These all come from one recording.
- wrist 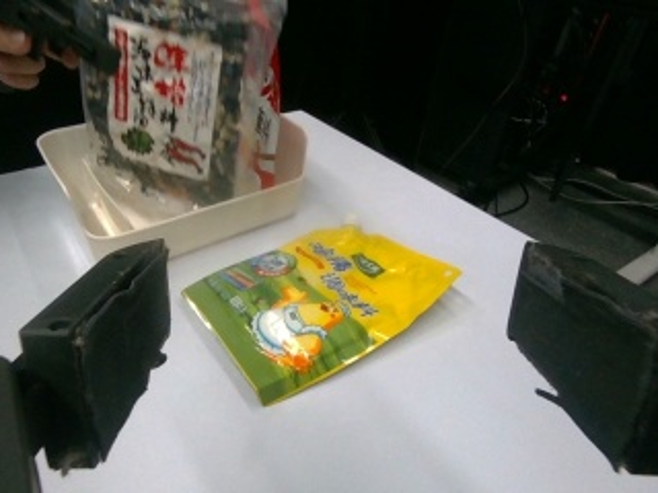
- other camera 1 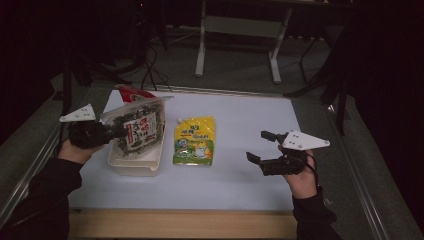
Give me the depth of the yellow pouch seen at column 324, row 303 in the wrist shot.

The yellow pouch seen at column 324, row 303 in the wrist shot sits 35.9 centimeters from the camera.

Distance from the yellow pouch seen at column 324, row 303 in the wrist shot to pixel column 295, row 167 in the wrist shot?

The straight-line distance between pixel column 295, row 167 in the wrist shot and the yellow pouch seen at column 324, row 303 in the wrist shot is 18.0 centimeters.

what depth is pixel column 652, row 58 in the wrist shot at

Looking through the camera, pixel column 652, row 58 in the wrist shot is about 167.4 centimeters away.

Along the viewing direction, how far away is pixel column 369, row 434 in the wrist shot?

From the look of it, pixel column 369, row 434 in the wrist shot is 29.6 centimeters from the camera.

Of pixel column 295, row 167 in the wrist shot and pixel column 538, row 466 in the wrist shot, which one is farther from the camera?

Comparing pixel column 538, row 466 in the wrist shot with pixel column 295, row 167 in the wrist shot, the object at greater depth is pixel column 295, row 167 in the wrist shot.

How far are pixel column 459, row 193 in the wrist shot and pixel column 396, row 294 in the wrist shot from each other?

Measured in 3D, the distance from pixel column 459, row 193 in the wrist shot to pixel column 396, row 294 in the wrist shot is 144.2 centimeters.

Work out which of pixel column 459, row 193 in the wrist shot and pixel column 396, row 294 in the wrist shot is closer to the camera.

Between pixel column 459, row 193 in the wrist shot and pixel column 396, row 294 in the wrist shot, the lens is nearest to pixel column 396, row 294 in the wrist shot.

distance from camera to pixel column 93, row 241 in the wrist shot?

Seen from the camera, pixel column 93, row 241 in the wrist shot lies at a depth of 35.4 centimeters.

